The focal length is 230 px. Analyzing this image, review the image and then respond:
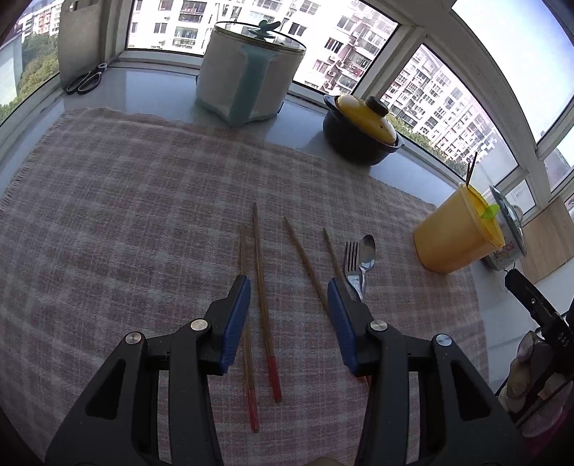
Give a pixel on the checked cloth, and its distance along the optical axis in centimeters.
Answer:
[121, 213], 19.7 centimeters

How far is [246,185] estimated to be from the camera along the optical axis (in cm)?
28.4

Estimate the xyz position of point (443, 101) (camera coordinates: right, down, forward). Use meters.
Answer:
(0.472, -0.389, 0.471)

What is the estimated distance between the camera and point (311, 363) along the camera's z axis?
0.203 metres

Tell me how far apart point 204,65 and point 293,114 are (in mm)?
219

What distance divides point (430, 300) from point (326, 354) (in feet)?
0.745

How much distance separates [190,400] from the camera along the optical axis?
0.044m

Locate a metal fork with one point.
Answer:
(351,263)

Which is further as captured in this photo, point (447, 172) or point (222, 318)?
point (447, 172)

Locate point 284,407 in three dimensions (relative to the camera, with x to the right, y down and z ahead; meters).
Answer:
(-0.002, 0.167, 0.169)

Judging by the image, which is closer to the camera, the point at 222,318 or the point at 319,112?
the point at 222,318

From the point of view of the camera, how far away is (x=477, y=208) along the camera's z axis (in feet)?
1.092

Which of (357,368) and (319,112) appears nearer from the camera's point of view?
(357,368)

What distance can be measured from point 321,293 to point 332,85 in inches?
20.22

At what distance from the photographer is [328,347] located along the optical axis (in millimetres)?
218

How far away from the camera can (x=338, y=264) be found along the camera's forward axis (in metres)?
0.279

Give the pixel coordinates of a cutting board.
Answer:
[79,33]

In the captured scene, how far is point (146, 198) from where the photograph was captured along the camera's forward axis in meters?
0.219

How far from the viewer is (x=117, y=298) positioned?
159mm

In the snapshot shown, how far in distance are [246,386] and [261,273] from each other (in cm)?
11.5
